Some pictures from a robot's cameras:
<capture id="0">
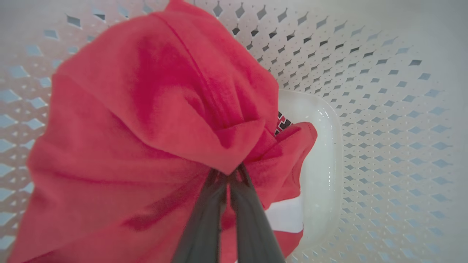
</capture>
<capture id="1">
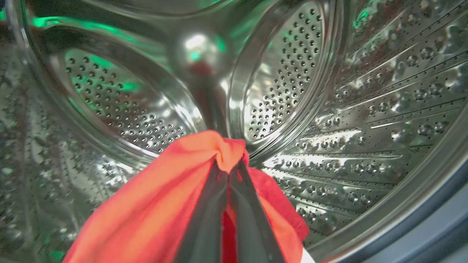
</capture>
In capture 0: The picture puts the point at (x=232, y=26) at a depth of 11.8 cm.
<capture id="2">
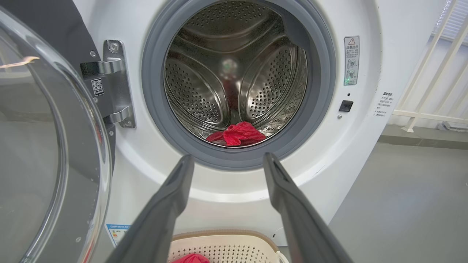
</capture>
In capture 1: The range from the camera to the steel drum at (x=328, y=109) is 34.4 cm.
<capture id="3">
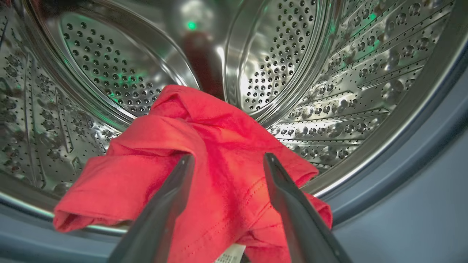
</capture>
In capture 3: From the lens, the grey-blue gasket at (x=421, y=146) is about 11.9 cm away.
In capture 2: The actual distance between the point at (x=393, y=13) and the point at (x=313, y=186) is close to 35.0 cm.
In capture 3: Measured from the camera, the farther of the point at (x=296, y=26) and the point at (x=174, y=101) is the point at (x=296, y=26).
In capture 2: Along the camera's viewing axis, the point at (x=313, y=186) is 40.8 cm out.
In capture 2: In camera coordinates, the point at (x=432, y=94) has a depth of 120.0 cm.
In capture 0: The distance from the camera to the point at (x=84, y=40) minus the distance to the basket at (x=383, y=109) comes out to -3.5 cm.
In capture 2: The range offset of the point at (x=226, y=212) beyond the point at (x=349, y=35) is 13.7 cm.
